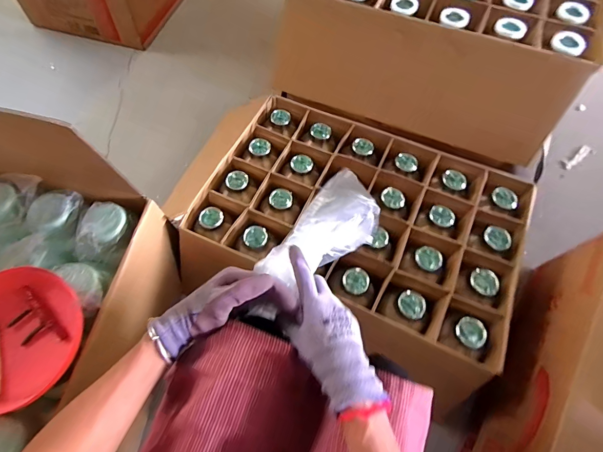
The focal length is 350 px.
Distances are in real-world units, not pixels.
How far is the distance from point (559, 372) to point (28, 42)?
1.79m

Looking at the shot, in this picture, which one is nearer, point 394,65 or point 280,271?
point 280,271

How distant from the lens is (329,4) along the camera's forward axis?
0.79 metres

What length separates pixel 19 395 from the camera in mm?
506

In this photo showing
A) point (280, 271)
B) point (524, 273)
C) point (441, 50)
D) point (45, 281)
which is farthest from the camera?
point (524, 273)

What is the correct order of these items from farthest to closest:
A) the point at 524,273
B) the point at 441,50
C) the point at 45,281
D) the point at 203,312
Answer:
the point at 524,273
the point at 441,50
the point at 45,281
the point at 203,312

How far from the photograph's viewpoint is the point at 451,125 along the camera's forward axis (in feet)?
2.86

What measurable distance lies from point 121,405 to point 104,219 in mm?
397

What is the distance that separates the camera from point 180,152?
1067mm

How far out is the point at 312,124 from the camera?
35.74 inches

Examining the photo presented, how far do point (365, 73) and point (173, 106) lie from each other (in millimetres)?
621

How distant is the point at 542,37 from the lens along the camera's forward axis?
805 millimetres

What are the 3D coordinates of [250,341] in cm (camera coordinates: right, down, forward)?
(-5.9, 13.0, 38.6)

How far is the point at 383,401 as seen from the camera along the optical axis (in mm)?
359

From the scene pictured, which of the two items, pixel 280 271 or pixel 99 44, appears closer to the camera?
pixel 280 271

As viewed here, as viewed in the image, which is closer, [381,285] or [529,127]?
[381,285]

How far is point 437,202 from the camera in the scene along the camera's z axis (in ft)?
2.81

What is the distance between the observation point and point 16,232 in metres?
0.61

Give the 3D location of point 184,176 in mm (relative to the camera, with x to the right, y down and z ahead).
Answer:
(-318, -135, 909)

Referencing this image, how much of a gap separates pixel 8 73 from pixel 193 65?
65.3 centimetres

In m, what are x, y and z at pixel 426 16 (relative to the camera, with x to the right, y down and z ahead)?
(0.272, -0.466, 0.807)

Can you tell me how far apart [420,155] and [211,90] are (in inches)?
27.04

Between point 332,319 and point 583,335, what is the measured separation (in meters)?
0.54
